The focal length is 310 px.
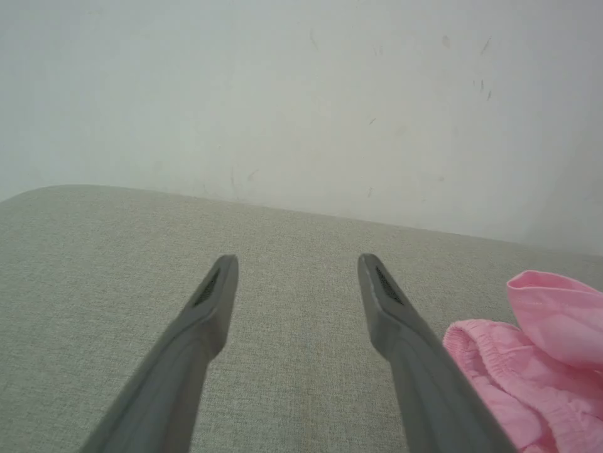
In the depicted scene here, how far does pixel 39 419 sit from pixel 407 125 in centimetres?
56.2

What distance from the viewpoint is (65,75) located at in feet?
1.708

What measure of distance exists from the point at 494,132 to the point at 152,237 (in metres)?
0.558

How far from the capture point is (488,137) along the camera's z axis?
52.7 centimetres

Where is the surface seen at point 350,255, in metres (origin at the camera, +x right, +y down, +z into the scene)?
(0.055, 0.033, 0.352)

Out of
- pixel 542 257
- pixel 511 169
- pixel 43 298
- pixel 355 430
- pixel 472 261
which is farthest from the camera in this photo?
pixel 511 169

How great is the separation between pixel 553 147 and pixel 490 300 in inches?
15.79

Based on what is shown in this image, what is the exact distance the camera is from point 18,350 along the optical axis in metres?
0.208

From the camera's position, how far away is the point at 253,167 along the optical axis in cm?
58.6

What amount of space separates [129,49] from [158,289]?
0.437 meters

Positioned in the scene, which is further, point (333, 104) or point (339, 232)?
point (333, 104)

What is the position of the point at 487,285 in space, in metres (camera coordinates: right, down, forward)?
(0.203, 0.065, 0.332)

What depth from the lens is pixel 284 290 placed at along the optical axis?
28.3cm

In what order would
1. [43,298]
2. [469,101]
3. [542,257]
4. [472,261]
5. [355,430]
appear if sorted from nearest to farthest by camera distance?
1. [355,430]
2. [43,298]
3. [472,261]
4. [542,257]
5. [469,101]

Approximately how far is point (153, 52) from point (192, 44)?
0.067 m

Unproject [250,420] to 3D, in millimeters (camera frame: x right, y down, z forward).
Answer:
(-30, 116, 187)

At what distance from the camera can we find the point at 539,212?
594 millimetres

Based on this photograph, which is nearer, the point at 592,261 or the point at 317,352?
the point at 317,352

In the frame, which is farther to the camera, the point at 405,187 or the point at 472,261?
the point at 405,187

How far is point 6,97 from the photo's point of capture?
21.44 inches

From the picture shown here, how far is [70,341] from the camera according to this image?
218 millimetres

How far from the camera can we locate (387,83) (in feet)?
1.620

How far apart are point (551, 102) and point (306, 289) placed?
531 millimetres
